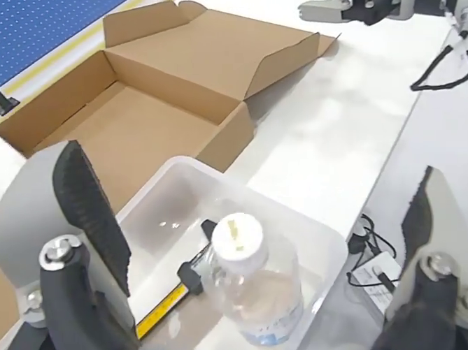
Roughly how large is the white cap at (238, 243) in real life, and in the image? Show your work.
True size: about 3.5 cm
Opposite edges: (230, 214), (248, 274)
Apparent size = sqrt((248 - 230)^2 + (274 - 214)^2) = 63 px
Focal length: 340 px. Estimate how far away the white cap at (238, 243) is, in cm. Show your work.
Depth = focal length * true size / apparent size = 340 * 3.5 / 63 = 18.9 cm
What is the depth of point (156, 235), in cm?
37.0
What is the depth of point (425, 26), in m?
0.593
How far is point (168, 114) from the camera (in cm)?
54.0
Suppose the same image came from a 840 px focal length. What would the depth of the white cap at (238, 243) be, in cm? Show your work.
Depth = focal length * true size / apparent size = 840 * 3.5 / 63 = 46.7 cm
